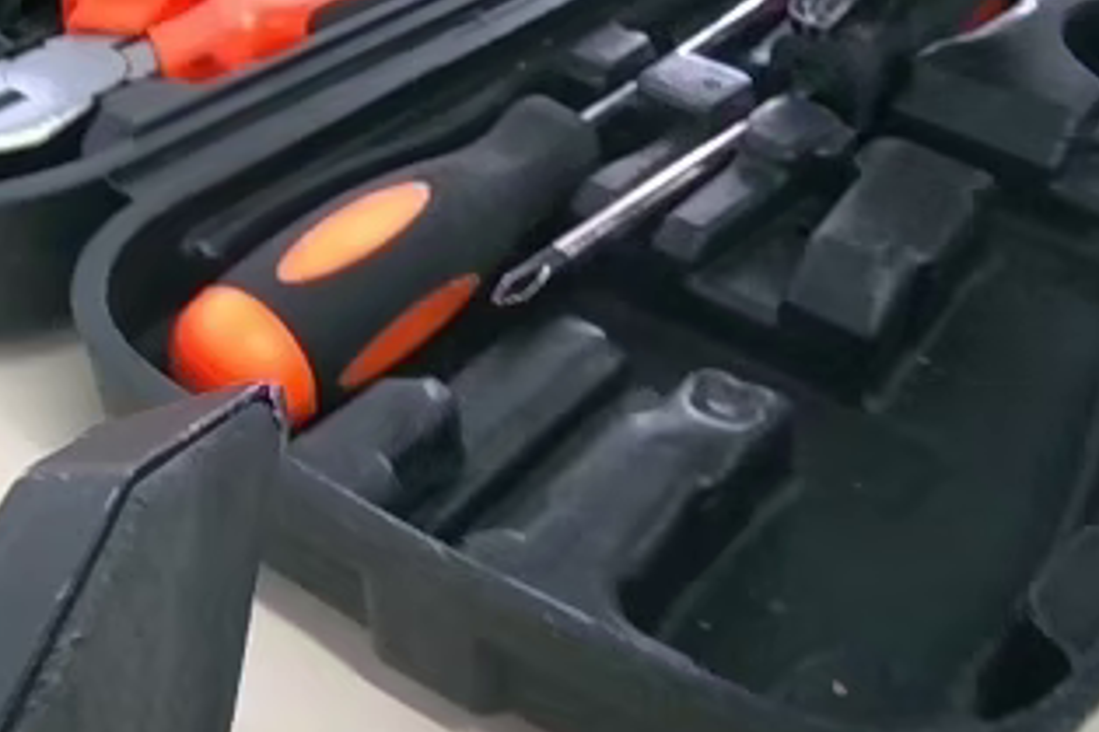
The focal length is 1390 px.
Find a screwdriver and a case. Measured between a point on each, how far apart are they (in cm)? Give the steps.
Screwdriver: pixel (369, 278), depth ≈ 19.3 cm
Case: pixel (813, 506), depth ≈ 19.8 cm
Offset across the image ≈ 7.0 cm
Depth offset = 19.8 - 19.3 = 0.5 cm
Total distance = √(offset across the image² + depth offset²) = √(7.0² + 0.5²) = 7.0 cm
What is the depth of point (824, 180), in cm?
24.6
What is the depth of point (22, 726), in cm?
6.2
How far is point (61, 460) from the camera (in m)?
0.08
